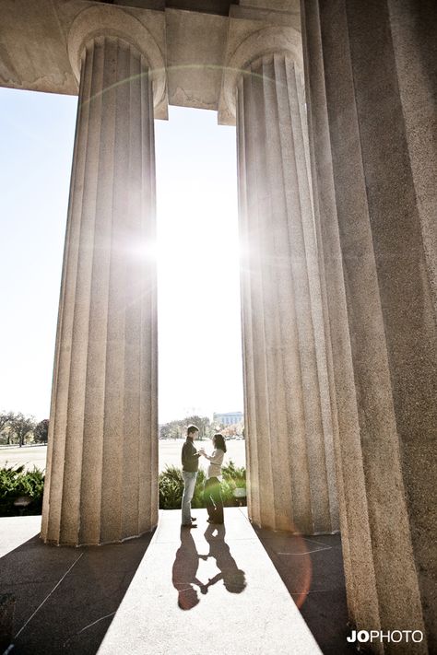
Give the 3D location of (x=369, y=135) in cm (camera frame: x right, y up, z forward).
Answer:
(198, 252, 480)

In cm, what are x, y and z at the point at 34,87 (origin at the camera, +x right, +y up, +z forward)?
(-888, 1161, 1766)

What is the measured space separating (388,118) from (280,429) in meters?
8.64

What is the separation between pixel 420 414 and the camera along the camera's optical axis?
3.96m

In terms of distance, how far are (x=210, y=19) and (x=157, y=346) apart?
13.9 metres

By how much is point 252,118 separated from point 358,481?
1380 centimetres

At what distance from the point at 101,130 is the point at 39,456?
43.0m

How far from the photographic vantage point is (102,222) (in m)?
11.8

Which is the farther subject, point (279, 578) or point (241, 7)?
point (241, 7)

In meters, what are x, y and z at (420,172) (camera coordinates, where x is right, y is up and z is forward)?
(2.38, 1.82, 4.31)

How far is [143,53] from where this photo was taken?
14.7 m

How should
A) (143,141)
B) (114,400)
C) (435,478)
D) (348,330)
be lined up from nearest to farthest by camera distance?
(435,478) < (348,330) < (114,400) < (143,141)

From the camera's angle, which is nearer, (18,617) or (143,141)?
(18,617)

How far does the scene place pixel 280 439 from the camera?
11.0 m

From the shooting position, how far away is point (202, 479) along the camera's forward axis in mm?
15484

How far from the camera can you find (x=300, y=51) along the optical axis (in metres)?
14.7

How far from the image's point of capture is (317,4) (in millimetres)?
6082

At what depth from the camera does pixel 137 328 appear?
11.6 metres

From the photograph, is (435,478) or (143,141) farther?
(143,141)

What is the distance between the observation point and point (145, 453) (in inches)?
436

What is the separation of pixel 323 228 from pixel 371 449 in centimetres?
322

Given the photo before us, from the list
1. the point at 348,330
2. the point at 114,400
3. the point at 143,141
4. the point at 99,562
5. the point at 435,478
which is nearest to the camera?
the point at 435,478

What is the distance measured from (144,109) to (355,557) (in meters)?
15.7
